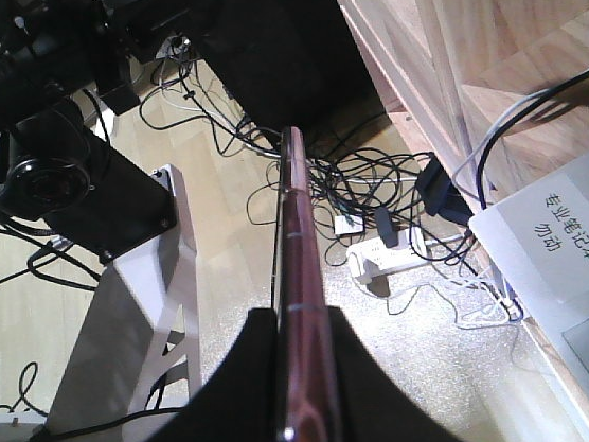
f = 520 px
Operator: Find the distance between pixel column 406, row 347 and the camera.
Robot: around 114.8 cm
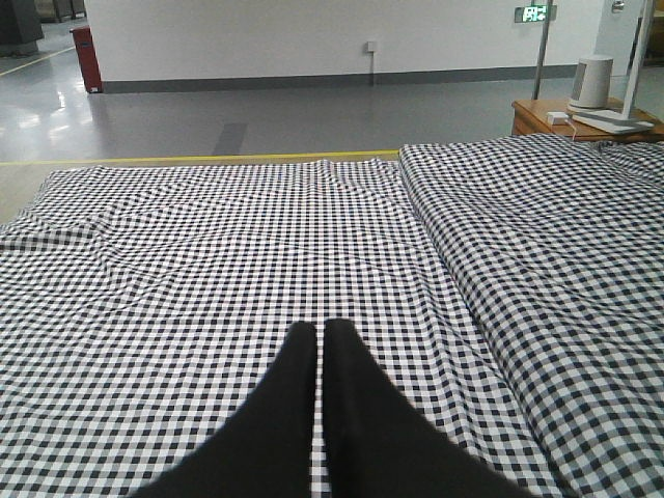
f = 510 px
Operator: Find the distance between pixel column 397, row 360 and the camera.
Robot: around 76.4 cm
